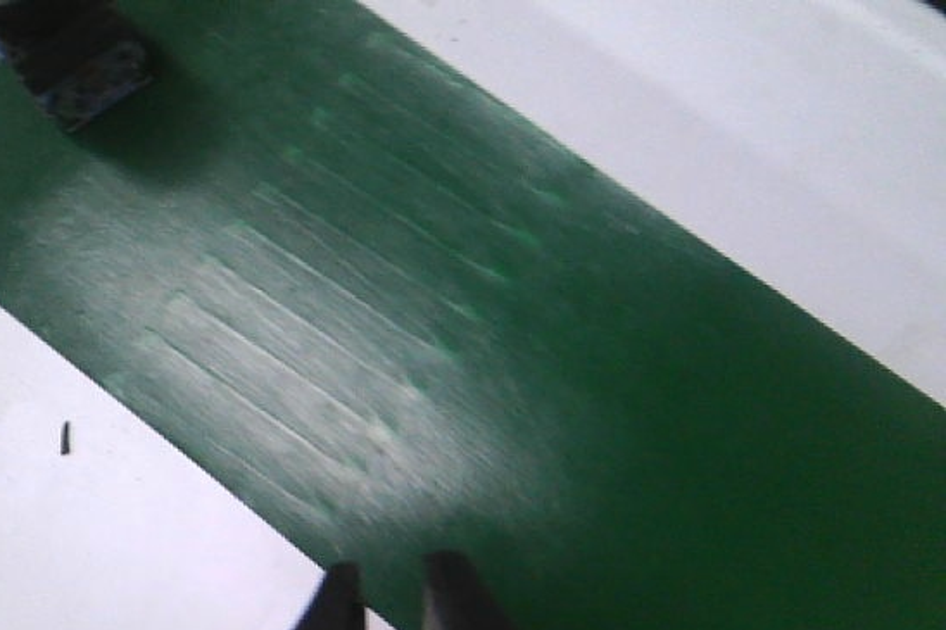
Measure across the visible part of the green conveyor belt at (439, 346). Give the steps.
True span ~ 14.2 cm
Edges: (302, 545), (572, 155)
Span in pixels = sqrt((572 - 302)**2 + (545 - 155)**2) = 474 px
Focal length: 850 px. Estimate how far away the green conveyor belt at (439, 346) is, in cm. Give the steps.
Distance = focal length * true span / span in pixels = 850 * 14.2 / 474 = 25.5 cm
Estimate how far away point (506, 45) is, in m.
0.34
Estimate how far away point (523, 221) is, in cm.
25.7
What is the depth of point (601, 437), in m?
0.25
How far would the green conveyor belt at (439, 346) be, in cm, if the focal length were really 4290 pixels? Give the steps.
Distance = focal length * true span / span in pixels = 4290 * 14.2 / 474 = 128.5 cm
